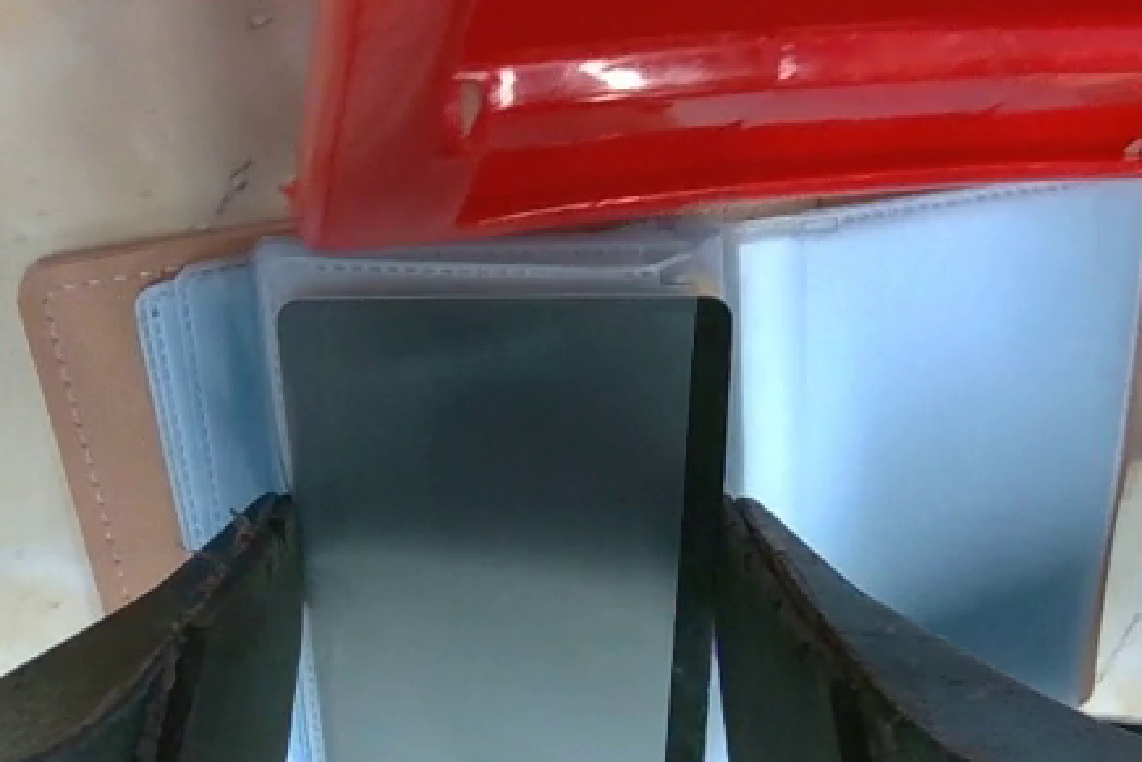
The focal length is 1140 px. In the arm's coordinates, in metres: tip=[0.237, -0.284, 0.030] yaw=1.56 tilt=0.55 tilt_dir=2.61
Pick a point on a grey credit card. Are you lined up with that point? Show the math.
Grey credit card: pixel (504, 420)
Where the gripper would land: (511, 528)
Error right in the picture ≈ -0.002 m
Error up in the picture ≈ 0.018 m
Picture right, in the arm's axes = (cos(yaw), sin(yaw)) = (cos(1.56), sin(1.56)) = (0.011, 1.000)
Picture up, in the arm's axes = (-sin(yaw), cos(yaw)) = (-1.000, 0.011)
Move = error right × picture right + error up × picture up = -0.002 × (0.011, 1.000) + 0.018 × (-1.000, 0.011) = (-0.018, -0.002) m
Target = tip + move = (0.237, -0.284) + (-0.018, -0.002) = (0.219, -0.286) m
Length of the move = √((-0.018)² + (-0.002)²) = 0.018 m
Lined up (within 0.02 m)? 0.018 < 0.02, so yes
